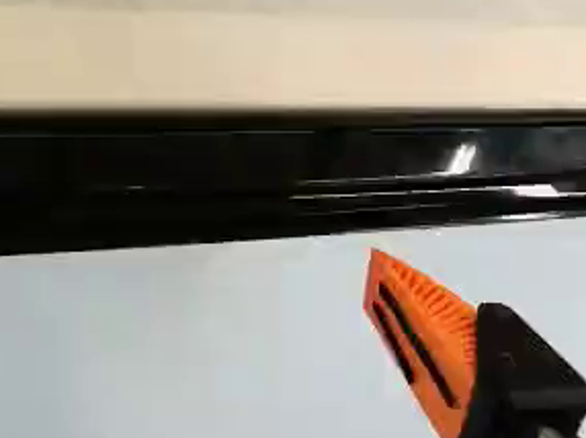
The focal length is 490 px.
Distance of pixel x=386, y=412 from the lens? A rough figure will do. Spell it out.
One hundred sixteen centimetres
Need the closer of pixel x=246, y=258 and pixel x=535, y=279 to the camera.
Pixel x=246, y=258
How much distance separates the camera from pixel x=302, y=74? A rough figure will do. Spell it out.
Fifteen centimetres
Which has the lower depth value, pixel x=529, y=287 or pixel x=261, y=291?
Pixel x=261, y=291
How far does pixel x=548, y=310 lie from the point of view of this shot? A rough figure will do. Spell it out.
One hundred thirty-five centimetres
